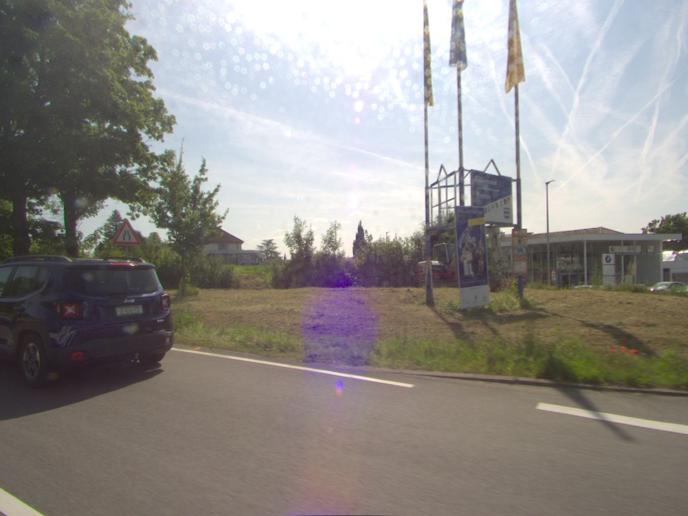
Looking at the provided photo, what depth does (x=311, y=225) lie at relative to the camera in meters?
29.9

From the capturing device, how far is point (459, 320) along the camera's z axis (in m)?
10.9

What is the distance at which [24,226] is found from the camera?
1987 centimetres

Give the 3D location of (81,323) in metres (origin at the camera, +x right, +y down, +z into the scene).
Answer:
(-3.05, 0.73, 4.88)

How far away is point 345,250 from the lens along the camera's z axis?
2998cm

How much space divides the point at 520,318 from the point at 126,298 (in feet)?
31.3

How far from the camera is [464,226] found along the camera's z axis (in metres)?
12.9

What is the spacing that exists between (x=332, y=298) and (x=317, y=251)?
43.9 feet

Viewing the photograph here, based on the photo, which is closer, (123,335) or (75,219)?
(123,335)

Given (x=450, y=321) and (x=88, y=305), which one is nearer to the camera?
(x=88, y=305)

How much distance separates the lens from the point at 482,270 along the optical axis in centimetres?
1327

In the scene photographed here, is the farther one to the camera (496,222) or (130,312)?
(496,222)

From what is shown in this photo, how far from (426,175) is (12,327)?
13.7 meters

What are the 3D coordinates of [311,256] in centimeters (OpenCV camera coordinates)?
(-225, -14, 2961)

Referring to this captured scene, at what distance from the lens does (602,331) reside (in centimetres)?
839

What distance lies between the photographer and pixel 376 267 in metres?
29.0

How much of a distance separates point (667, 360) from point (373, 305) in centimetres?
1019

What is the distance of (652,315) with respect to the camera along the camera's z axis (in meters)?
10.9

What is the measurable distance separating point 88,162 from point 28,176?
2.43m

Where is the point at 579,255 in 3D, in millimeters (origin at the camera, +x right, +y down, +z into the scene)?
(31070, -369, 55761)

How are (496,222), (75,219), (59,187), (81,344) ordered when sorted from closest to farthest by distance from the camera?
(81,344), (496,222), (59,187), (75,219)

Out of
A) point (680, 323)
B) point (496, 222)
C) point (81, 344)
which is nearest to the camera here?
point (81, 344)

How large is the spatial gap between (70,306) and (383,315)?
27.9 feet
